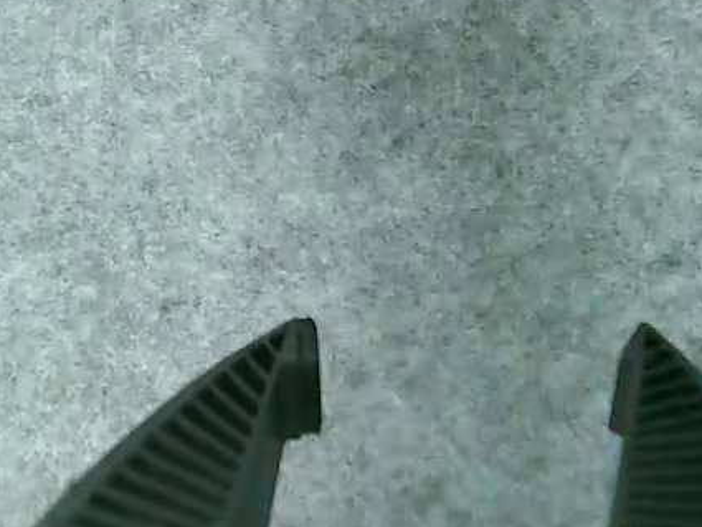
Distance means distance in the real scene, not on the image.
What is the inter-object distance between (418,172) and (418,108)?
1.8 cm

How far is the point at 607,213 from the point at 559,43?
0.160ft

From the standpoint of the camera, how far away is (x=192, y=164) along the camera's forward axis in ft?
0.67

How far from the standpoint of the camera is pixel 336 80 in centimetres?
20.3

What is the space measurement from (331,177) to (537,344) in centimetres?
7.4

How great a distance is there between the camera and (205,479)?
0.306 ft

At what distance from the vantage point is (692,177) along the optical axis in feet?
0.67

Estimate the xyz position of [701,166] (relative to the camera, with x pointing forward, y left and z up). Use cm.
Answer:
(20.4, -9.6, 2.7)

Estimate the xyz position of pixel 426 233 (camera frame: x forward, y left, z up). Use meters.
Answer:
(0.207, -0.021, 0.008)

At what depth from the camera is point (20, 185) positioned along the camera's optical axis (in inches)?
8.14

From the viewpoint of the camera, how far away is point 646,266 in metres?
0.21

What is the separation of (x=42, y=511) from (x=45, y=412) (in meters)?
0.03

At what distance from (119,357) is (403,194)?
0.299ft

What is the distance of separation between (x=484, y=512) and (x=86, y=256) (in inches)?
5.19

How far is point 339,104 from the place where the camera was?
203 millimetres

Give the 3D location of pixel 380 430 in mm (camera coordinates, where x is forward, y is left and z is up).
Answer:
(212, -8, -47)

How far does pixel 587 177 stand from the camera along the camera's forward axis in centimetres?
20.4

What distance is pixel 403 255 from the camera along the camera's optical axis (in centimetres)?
20.7
